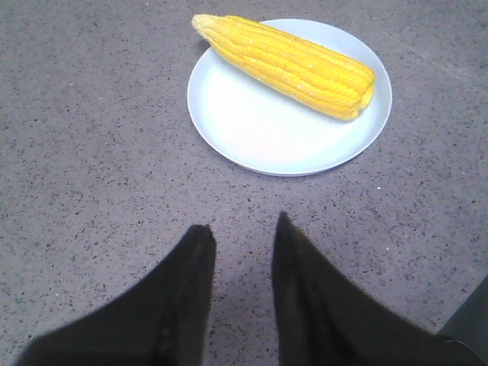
To move the corn toward the frame edge it is already nearest, should the wrist yaw left or right?
left

Splitting the image down the middle and listing items per half, on which half's list, left or right, does the corn not appear?
left

